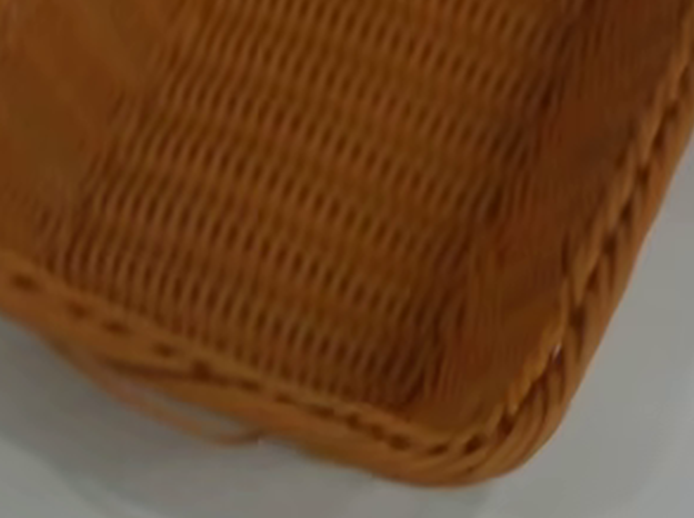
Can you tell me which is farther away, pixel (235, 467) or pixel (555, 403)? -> Given pixel (235, 467) and pixel (555, 403), the farther one from the lens is pixel (235, 467).
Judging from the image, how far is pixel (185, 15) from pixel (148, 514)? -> The 3D distance between pixel (185, 15) and pixel (148, 514) comes to 17.3 cm.
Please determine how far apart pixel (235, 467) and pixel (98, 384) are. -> The straight-line distance between pixel (235, 467) and pixel (98, 384) is 5.1 cm.
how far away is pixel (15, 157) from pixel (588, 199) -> Pixel (588, 199) and pixel (15, 157) sit about 16.8 cm from each other.
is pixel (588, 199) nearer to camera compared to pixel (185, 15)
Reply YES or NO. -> YES.
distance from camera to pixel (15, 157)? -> Relative to the camera, pixel (15, 157) sits at a depth of 43.4 cm.
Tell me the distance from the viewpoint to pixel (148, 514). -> In this image, the depth of pixel (148, 514) is roughly 43.8 cm.
